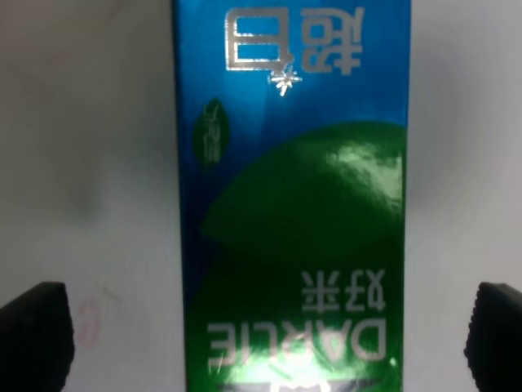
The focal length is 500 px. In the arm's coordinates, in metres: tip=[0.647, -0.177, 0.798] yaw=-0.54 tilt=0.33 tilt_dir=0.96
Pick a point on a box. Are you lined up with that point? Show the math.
Box: pixel (293, 204)
Where the gripper would land: (273, 320)
Error right in the picture ≈ 0.004 m
Error up in the picture ≈ 0.028 m
Picture right, in the arm's axes = (cos(yaw), sin(yaw)) = (cos(-0.54), sin(-0.54)) = (0.858, -0.514)
Picture up, in the arm's axes = (-sin(yaw), cos(yaw)) = (0.514, 0.858)
Move = error right · picture right + error up · picture up = 0.004 · (0.858, -0.514) + 0.028 · (0.514, 0.858) = (0.018, 0.022) m
New position = tip + move = (0.647, -0.177) + (0.018, 0.022) = (0.665, -0.155) m
Distance to move = √(0.018² + 0.022²) = 0.028 m
Lined up (within 0.02 m)? 0.028 ≥ 0.02, so no
